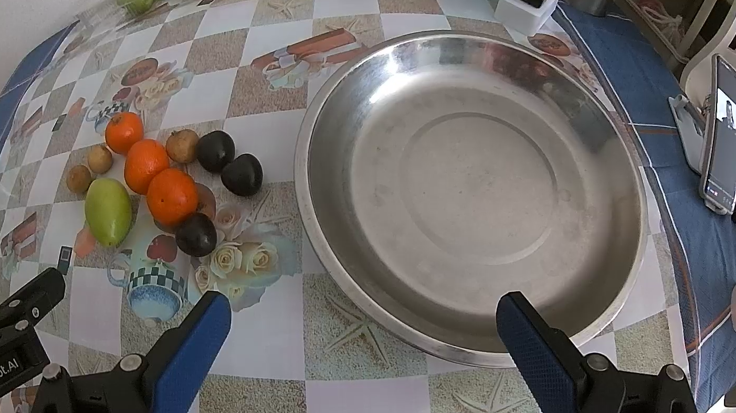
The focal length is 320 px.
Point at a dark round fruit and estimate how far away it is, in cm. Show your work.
Location: (241, 175)
Opposite edges: (227, 189), (260, 164)
Apparent size = √((260 - 227)² + (189 - 164)²) = 41 px
Actual size ≈ 2.6 cm
Distance = focal length · actual size / apparent size = 320 · 2.6 / 41 = 20.3 cm
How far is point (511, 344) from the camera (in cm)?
9.1
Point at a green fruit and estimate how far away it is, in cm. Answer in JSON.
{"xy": [107, 198], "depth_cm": 17.1}
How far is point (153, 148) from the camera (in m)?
0.19
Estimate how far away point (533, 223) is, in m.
0.19
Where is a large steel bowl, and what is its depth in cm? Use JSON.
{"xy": [460, 172], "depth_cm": 20.6}
